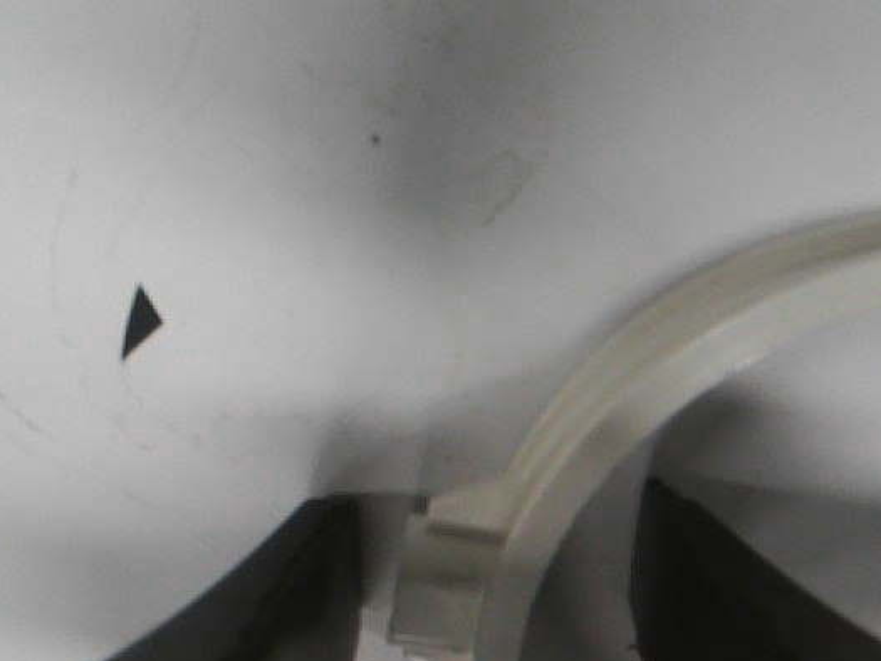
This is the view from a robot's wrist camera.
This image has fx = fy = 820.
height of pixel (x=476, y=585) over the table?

roughly 16 mm

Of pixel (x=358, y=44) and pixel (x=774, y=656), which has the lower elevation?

pixel (x=358, y=44)

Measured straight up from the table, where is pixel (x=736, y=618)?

roughly 39 mm

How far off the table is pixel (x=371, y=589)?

roughly 0 mm

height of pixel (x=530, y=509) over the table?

roughly 16 mm

